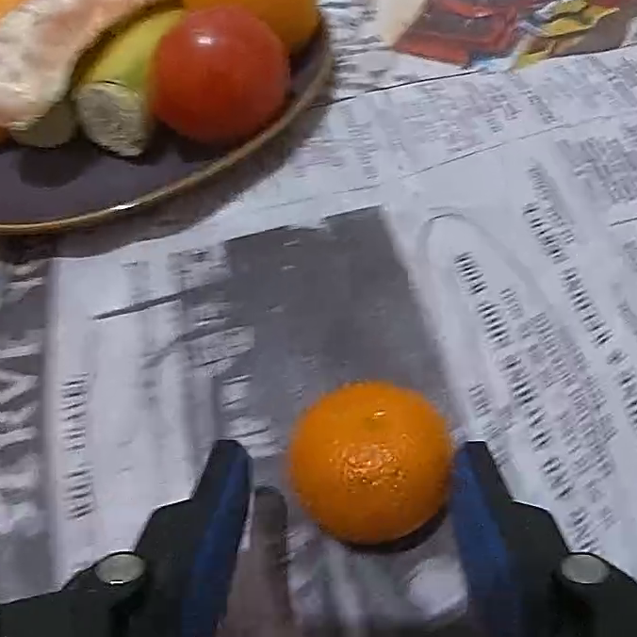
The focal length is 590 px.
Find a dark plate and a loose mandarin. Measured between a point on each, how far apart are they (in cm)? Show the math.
Dark plate: at (23, 185), depth ≈ 20.3 cm
Loose mandarin: at (370, 463), depth ≈ 11.5 cm
Gap in the image plane ≈ 15.6 cm
Depth gap = 20.3 − 11.5 = 8.8 cm
Total distance = √(gap in the image plane² + depth gap²) = √(15.6² + 8.8²) = 17.9 cm
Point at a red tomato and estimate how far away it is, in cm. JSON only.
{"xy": [222, 73], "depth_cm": 17.4}
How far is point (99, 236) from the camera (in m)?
0.186
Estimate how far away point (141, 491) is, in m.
0.140
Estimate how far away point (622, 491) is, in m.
0.132
